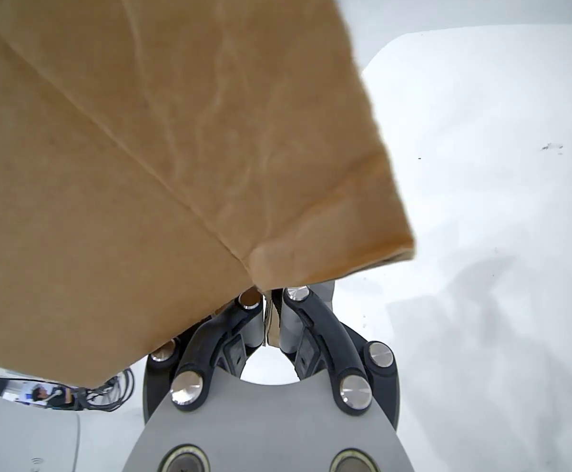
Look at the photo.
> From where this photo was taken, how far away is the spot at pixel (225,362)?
Estimated at 75 millimeters.
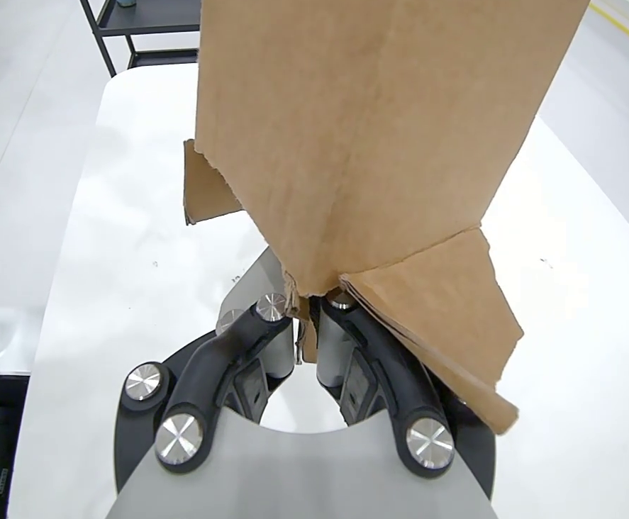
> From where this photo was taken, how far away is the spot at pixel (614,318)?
Estimated at 309 millimeters.
